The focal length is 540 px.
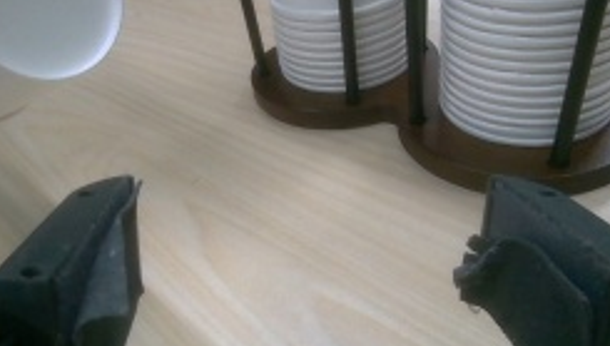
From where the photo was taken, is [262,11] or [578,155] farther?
[262,11]

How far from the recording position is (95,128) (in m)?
0.32

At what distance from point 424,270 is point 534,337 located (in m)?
0.12

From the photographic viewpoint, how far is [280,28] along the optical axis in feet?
0.94

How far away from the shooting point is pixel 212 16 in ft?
1.43

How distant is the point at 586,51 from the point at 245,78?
0.20m

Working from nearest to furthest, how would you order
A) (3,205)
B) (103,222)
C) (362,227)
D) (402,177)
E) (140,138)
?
(103,222) < (362,227) < (402,177) < (3,205) < (140,138)

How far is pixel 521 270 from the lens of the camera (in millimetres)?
89

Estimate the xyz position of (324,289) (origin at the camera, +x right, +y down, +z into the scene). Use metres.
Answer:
(0.007, 0.043, 0.203)

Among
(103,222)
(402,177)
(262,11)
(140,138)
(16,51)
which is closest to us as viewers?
(103,222)

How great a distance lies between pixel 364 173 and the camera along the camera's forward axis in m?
0.25

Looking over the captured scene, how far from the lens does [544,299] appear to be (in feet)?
0.27

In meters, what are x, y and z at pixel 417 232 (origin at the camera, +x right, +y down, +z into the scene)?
(0.044, 0.024, 0.220)

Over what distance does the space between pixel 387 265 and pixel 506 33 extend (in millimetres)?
98

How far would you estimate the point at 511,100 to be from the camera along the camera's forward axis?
223 mm

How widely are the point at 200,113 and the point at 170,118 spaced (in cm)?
1.8

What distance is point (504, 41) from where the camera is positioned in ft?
0.69

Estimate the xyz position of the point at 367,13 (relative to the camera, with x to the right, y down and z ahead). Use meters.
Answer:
(0.029, -0.076, 0.262)

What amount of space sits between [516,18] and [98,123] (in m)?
0.24

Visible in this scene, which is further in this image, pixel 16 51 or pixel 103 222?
pixel 16 51

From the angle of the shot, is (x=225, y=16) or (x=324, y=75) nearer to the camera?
(x=324, y=75)

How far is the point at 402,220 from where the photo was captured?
226mm

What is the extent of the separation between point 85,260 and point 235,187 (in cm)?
18.6
